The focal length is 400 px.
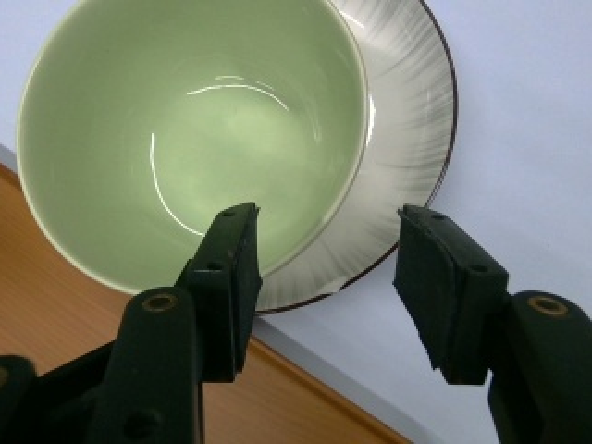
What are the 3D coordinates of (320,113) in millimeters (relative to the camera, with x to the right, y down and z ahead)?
(11, -49, 182)

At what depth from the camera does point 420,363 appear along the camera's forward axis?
0.18 m

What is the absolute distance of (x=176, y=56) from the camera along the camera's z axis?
181 mm

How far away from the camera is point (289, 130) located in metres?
0.20

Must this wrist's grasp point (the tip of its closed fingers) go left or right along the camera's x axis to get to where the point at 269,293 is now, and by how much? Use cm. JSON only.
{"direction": "left", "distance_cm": 1.9}

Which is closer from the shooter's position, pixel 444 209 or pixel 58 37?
pixel 58 37

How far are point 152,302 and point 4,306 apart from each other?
18.0 cm

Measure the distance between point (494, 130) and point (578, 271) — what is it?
0.07m

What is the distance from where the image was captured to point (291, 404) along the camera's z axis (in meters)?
0.18

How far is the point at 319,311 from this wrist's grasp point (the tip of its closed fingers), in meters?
0.08

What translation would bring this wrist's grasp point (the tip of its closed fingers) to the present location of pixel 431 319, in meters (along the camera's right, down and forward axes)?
(0.021, 0.014, -0.027)

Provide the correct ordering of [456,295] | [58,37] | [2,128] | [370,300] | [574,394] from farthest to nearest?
1. [2,128]
2. [370,300]
3. [58,37]
4. [456,295]
5. [574,394]

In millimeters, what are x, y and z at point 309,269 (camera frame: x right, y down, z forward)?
(6, 20, 174)

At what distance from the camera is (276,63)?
0.598 feet

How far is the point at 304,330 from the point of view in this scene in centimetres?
18.4

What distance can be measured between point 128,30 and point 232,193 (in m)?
0.08

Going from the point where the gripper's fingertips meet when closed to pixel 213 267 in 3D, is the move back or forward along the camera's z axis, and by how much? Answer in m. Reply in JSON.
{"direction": "back", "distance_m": 0.035}

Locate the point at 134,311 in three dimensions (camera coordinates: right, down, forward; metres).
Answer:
(-0.027, 0.015, 0.067)

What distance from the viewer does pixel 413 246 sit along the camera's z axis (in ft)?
0.31

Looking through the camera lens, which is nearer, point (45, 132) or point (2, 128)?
point (45, 132)

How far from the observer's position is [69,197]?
0.15 metres

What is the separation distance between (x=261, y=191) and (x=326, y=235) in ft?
0.12

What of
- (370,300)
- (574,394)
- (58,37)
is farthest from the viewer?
(370,300)

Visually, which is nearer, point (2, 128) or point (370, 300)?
point (370, 300)

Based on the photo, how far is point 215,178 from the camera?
0.645 ft

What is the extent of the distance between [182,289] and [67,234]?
0.09 m
